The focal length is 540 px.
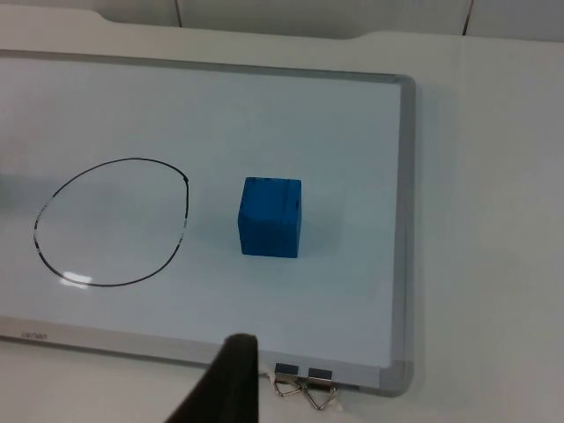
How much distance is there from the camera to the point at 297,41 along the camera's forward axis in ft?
2.298

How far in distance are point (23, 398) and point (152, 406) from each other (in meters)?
0.097

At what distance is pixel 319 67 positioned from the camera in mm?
661

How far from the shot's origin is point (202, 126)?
23.14 inches

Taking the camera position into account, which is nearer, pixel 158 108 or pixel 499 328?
pixel 499 328

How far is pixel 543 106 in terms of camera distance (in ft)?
1.960

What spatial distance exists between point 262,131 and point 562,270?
317 mm

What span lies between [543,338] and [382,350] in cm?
12.5

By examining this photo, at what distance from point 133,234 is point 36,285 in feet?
0.293

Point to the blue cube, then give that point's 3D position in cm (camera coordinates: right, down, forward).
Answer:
(271, 217), at (-0.7, -0.7, 42.9)

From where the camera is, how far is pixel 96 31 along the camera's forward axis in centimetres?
73.1

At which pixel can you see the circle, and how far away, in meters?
[109,222], 0.500 meters

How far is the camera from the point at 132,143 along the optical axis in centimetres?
57.3

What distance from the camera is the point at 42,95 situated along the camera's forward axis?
0.632m

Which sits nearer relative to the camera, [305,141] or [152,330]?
[152,330]

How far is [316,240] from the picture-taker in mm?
480

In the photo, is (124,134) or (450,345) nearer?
(450,345)

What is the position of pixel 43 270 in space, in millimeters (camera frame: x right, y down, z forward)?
(-205, 38, 468)

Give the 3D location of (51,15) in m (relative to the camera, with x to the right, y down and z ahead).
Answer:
(-0.323, -0.297, 0.763)
